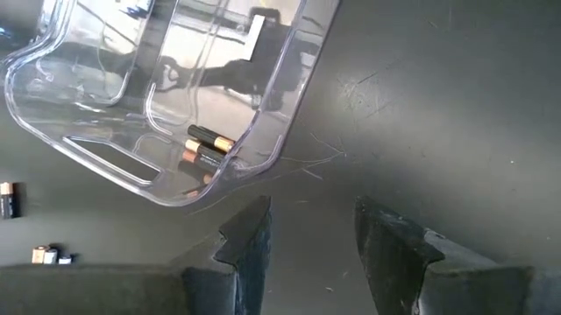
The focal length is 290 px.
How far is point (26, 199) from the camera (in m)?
0.335
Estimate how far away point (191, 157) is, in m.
0.254
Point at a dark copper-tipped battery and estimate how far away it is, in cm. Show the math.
Position in the image: (194, 145)
Edge pixels: (186, 142), (223, 157)
Size in pixels = √((223 − 186)² + (157 − 142)²) = 40 px
True size ≈ 3.7 cm
Distance from the camera = focal length × true size / size in pixels = 290 × 3.7 / 40 = 26.8 cm
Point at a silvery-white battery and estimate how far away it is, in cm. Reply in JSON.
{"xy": [51, 255], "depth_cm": 30.6}
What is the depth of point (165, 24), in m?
0.273
